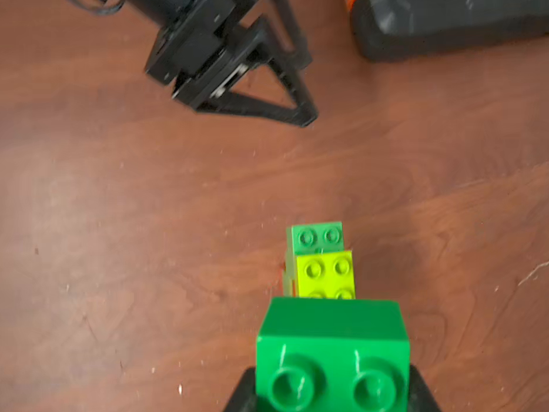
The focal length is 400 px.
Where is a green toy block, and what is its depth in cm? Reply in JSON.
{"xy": [334, 349], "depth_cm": 8.3}
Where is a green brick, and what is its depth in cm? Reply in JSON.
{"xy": [311, 239], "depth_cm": 24.0}
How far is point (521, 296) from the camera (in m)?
0.418
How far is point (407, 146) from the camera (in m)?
0.410
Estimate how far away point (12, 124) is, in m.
0.336
